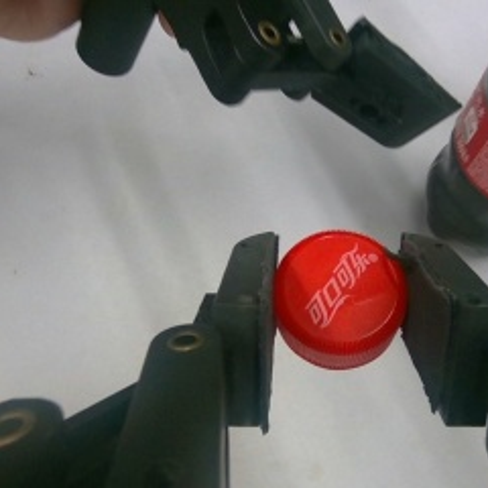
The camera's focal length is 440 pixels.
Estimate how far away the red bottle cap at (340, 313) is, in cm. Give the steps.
Physical size ~ 2.8 cm
Endpoints: (340, 230), (340, 369)
Size in pixels = 369 - 230 = 139 px
Depth = focal length * physical size / size in pixels = 440 * 2.8 / 139 = 8.9 cm
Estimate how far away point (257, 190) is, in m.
0.251
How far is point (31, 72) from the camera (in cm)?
28.0
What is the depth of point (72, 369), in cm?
21.9
